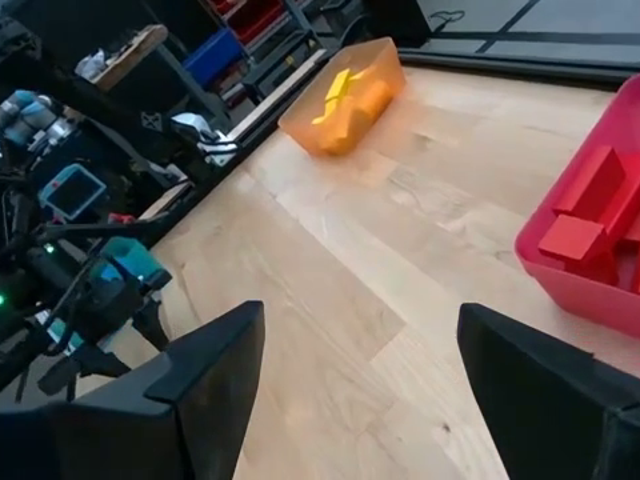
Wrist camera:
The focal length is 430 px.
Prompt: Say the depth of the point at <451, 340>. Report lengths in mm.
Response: roughly 343 mm

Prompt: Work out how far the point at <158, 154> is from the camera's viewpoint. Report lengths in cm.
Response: roughly 75.2 cm

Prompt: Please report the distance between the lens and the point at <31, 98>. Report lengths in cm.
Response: roughly 242.8 cm

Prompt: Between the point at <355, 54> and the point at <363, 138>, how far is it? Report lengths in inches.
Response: roughly 6.2 in

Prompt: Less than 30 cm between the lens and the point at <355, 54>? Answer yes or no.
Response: no

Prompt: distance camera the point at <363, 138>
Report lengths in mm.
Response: roughly 630 mm

